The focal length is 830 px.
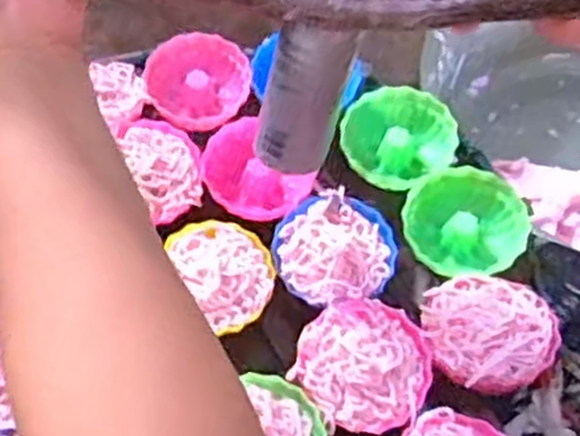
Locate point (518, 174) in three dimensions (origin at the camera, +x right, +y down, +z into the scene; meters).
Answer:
(0.235, -0.044, 0.895)

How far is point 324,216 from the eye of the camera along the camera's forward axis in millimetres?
438

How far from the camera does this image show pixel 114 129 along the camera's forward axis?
1.504 ft

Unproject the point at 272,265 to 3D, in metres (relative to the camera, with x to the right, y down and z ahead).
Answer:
(-0.009, 0.024, 0.423)

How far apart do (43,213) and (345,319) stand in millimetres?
184

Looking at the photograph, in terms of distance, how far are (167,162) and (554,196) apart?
0.542m

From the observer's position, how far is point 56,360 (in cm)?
24.9

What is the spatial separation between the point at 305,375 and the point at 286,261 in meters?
0.062

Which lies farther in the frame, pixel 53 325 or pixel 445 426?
pixel 445 426

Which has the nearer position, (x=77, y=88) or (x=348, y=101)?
(x=77, y=88)

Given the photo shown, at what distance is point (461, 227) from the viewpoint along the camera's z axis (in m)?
0.447

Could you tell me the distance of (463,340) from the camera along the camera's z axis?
1.305 feet

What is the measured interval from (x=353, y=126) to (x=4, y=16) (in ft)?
0.803

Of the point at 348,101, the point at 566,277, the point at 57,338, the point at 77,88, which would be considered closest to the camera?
the point at 57,338

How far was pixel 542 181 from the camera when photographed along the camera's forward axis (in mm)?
887

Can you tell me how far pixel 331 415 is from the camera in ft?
1.267

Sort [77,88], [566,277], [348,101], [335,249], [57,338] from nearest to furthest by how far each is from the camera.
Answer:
1. [57,338]
2. [77,88]
3. [335,249]
4. [348,101]
5. [566,277]

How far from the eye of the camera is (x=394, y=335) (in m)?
0.403

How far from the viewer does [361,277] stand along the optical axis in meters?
0.423

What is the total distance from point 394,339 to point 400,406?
0.104ft

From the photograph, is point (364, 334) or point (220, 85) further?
point (220, 85)

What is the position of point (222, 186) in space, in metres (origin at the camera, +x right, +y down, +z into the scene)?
(-0.038, -0.017, 0.456)

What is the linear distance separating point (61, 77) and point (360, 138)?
0.756 feet
